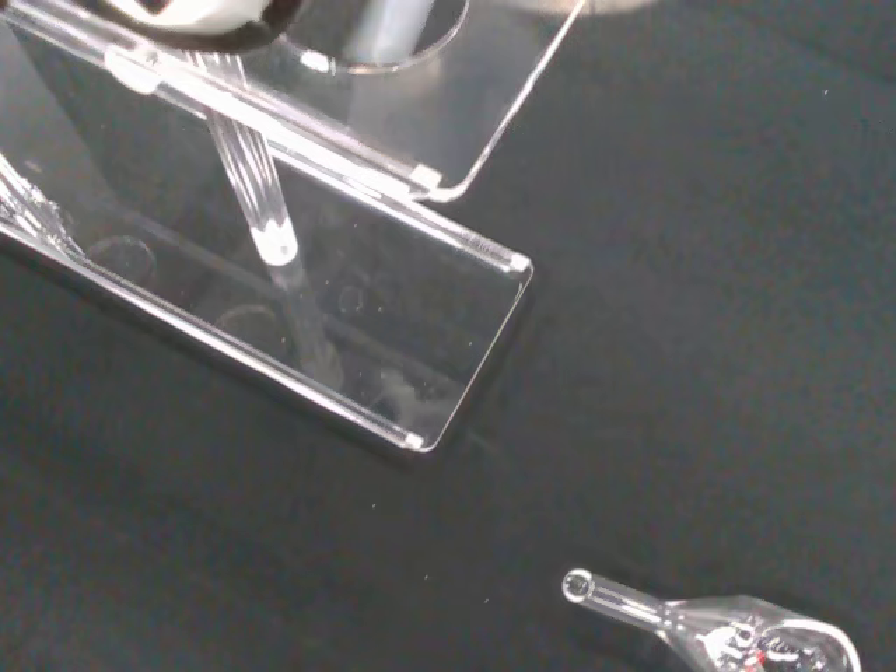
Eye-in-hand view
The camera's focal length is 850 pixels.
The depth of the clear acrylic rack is 32.2 cm.
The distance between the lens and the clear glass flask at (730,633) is 30.9 cm.
